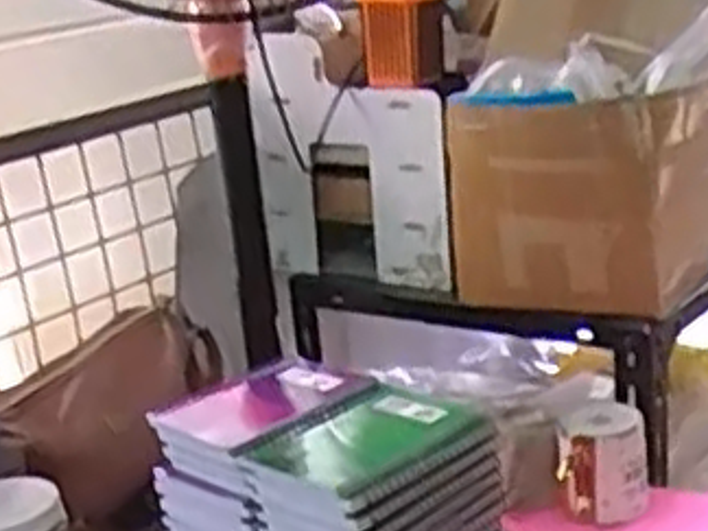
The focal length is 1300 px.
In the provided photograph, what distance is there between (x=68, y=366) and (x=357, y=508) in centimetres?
62.8

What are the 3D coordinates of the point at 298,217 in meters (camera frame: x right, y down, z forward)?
(-0.062, -0.053, 1.470)

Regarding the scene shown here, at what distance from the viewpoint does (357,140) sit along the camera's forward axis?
139.5 centimetres

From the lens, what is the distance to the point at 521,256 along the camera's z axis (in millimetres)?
1250

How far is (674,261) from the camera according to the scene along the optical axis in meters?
1.207

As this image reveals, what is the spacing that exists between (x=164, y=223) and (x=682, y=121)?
558mm

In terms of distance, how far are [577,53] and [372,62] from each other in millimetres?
254

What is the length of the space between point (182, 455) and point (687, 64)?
64.0 centimetres

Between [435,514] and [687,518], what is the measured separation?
50.5cm

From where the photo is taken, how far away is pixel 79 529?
1193 mm

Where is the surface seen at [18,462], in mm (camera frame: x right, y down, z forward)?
(-289, 171, 1133)

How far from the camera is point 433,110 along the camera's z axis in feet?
4.324

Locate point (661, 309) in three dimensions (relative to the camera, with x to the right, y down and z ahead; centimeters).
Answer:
(29.2, 4.2, 122.3)

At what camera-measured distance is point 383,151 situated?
1387 millimetres

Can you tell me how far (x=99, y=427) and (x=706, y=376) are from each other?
738 millimetres

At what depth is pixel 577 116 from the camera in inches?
46.66

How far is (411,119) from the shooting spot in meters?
1.347

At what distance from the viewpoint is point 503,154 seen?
122.7cm
